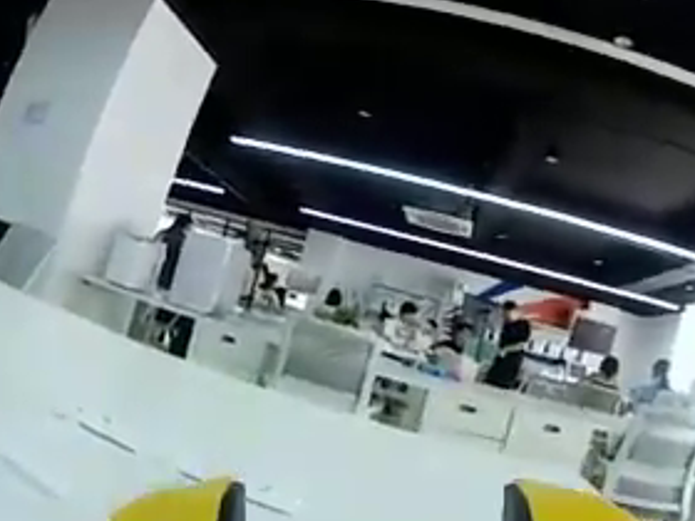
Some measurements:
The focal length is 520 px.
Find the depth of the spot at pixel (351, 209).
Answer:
16.3 feet
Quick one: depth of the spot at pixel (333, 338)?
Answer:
7.8 feet
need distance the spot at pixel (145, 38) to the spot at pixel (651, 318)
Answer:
16.9 feet
